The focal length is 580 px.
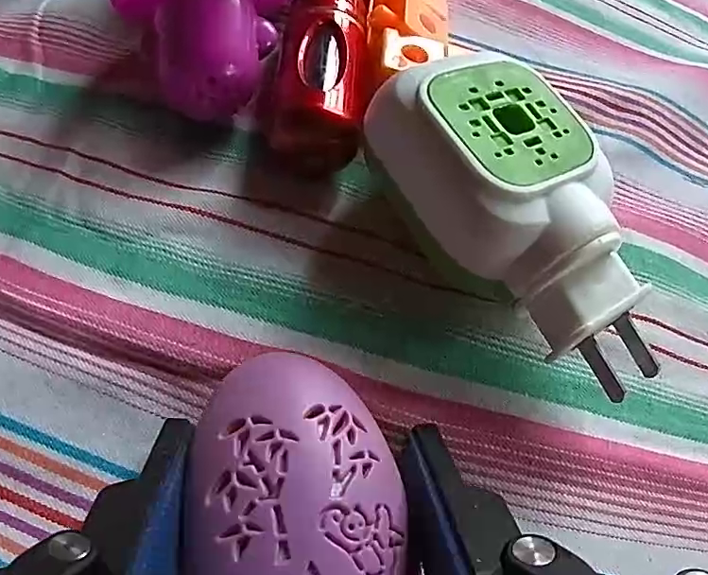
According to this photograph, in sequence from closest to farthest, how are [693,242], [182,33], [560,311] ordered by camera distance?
[560,311]
[182,33]
[693,242]

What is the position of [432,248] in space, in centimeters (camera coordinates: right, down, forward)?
(1.8, -0.9, 13.3)

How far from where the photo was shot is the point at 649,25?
0.771ft

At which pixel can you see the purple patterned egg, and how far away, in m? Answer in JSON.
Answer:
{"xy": [303, 561], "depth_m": 0.086}

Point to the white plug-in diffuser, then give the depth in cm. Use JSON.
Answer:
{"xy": [492, 173], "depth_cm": 11.7}

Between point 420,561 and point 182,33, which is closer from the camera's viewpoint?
point 420,561

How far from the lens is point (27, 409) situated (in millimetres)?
114

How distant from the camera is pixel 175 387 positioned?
12.4 cm

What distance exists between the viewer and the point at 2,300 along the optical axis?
125 mm

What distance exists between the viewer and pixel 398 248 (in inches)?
5.99

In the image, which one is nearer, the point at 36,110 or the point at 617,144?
the point at 36,110

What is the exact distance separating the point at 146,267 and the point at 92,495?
5.7 centimetres

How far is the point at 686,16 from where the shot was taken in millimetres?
248

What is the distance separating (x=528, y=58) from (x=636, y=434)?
145 millimetres

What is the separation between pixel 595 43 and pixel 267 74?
14.5cm

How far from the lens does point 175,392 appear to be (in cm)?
12.4

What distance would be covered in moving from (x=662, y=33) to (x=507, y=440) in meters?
0.22

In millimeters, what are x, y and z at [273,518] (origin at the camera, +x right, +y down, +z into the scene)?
(-12, 37, 88)

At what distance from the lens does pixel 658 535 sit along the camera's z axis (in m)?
0.12
